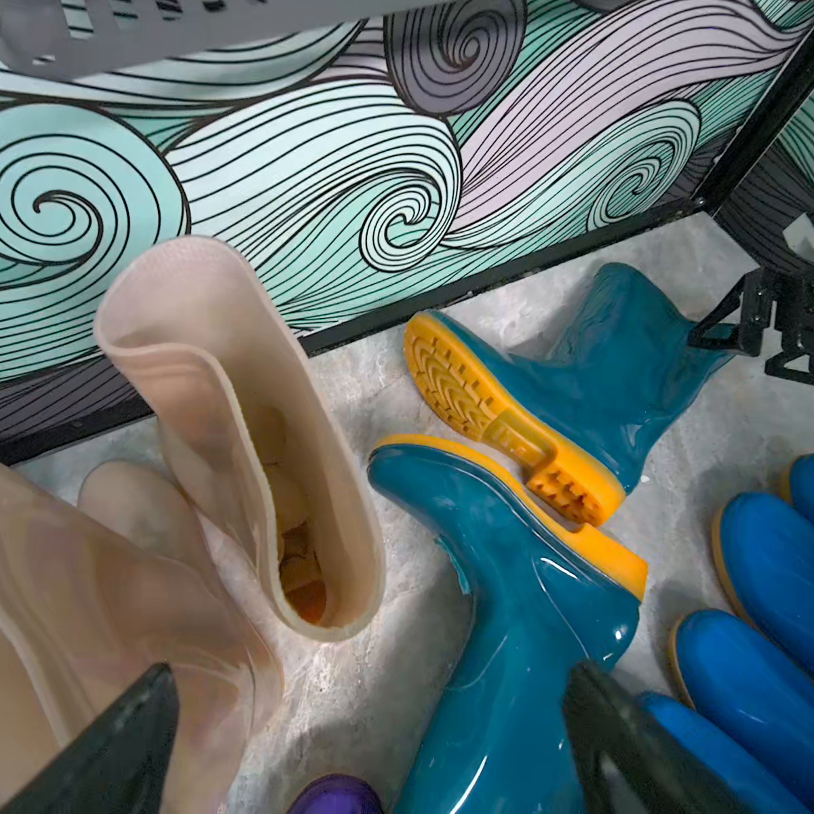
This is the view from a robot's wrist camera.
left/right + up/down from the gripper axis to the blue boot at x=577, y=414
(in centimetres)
right: 17.6 cm, down: 8.8 cm

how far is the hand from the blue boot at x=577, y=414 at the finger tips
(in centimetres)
roughly 34.9 cm

